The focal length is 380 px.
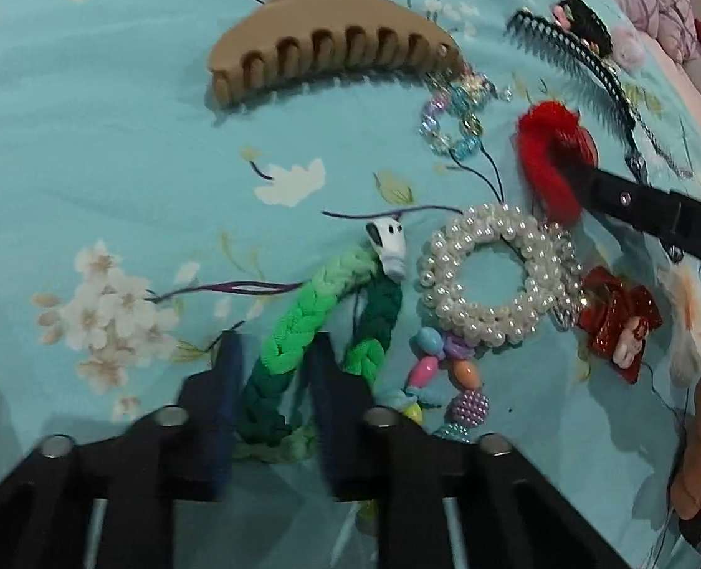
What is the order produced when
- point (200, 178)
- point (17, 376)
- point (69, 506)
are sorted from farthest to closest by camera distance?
point (200, 178)
point (17, 376)
point (69, 506)

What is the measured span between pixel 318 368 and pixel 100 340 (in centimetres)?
6.4

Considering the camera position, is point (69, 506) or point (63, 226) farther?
point (63, 226)

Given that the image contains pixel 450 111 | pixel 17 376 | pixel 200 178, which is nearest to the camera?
pixel 17 376

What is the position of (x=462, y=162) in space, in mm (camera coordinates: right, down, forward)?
(50, -51, 155)

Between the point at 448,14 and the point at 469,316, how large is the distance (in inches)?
6.78

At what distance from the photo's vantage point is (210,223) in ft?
0.38

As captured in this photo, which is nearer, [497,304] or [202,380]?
[202,380]

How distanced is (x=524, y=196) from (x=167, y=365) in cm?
15.7

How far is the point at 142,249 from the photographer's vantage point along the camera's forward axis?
105 millimetres

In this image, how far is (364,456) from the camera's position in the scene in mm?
79

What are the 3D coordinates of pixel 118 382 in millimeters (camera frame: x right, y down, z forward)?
(-64, 30, 93)

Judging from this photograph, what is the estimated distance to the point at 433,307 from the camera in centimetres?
13.2

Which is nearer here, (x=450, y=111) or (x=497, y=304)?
(x=497, y=304)

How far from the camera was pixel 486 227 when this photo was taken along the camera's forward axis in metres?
0.14

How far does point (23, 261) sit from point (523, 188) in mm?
198

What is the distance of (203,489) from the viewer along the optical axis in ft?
0.22

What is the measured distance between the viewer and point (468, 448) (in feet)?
0.27

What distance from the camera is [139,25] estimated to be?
12.0 centimetres

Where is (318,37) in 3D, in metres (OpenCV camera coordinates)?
(-0.009, -0.098, 0.131)

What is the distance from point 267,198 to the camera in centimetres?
12.4

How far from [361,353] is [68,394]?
8.8 centimetres

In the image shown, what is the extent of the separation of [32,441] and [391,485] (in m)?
0.10
